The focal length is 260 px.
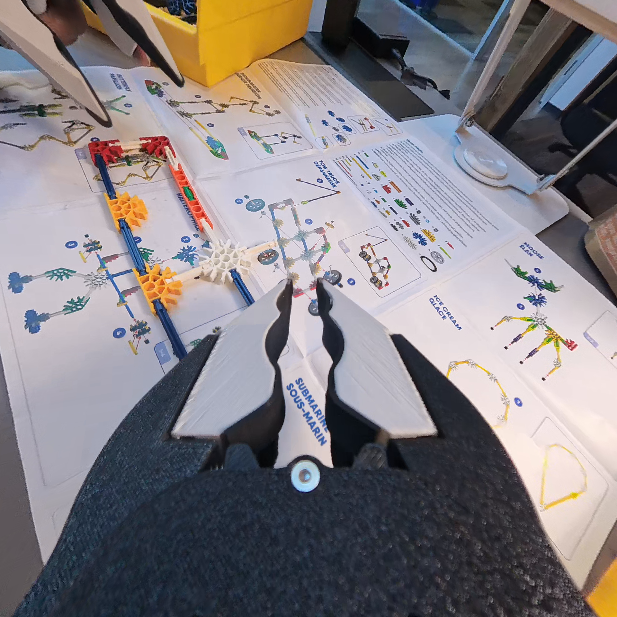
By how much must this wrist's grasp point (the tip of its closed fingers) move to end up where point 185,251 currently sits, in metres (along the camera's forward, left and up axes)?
(0.044, 0.094, 0.029)

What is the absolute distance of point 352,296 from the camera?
21.0 cm

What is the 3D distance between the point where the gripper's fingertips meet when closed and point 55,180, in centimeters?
22.0

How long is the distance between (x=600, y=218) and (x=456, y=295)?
272 mm

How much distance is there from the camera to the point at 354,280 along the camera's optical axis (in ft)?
0.716

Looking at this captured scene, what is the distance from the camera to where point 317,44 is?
0.426 m

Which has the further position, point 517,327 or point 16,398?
point 517,327

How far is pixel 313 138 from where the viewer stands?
301 mm

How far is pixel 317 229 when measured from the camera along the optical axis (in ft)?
0.774

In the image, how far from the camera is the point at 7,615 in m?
0.102

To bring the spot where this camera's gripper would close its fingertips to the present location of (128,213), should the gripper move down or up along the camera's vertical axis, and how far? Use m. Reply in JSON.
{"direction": "up", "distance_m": 0.058}

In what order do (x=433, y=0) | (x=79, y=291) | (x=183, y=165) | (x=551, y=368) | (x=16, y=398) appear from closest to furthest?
(x=16, y=398), (x=79, y=291), (x=551, y=368), (x=183, y=165), (x=433, y=0)

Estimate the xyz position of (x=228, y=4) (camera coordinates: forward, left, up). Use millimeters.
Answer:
(263, 81, 308)

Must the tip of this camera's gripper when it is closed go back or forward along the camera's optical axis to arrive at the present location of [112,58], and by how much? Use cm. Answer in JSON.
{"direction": "forward", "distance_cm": 13.6}

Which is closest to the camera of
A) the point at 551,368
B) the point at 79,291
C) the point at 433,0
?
the point at 79,291

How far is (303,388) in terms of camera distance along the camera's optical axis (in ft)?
0.552

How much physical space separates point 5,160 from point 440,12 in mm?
5571

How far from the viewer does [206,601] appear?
3.8cm

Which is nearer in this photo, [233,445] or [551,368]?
[233,445]

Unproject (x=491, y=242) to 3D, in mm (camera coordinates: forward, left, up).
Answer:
(273, -193, 70)

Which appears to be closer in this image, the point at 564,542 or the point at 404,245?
the point at 564,542

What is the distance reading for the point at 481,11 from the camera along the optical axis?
12.620 ft

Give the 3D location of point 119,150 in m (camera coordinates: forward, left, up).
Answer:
(0.222, 0.162, 0.136)

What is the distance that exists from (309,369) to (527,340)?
0.637 feet

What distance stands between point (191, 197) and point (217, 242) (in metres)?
0.050

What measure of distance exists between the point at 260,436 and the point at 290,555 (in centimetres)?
3.1

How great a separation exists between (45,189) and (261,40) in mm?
328
